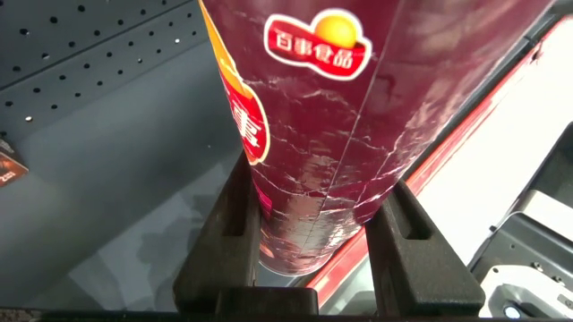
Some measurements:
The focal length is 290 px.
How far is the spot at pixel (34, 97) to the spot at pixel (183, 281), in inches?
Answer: ~12.9 inches.
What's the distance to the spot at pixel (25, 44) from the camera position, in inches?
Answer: ~10.2 inches.
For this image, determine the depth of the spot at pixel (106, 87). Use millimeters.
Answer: ~331 millimeters.
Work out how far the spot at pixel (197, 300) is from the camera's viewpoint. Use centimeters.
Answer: ~6.3 centimeters.
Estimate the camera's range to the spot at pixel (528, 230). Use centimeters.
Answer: ~41.8 centimeters.
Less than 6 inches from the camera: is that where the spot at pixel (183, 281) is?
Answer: Yep.
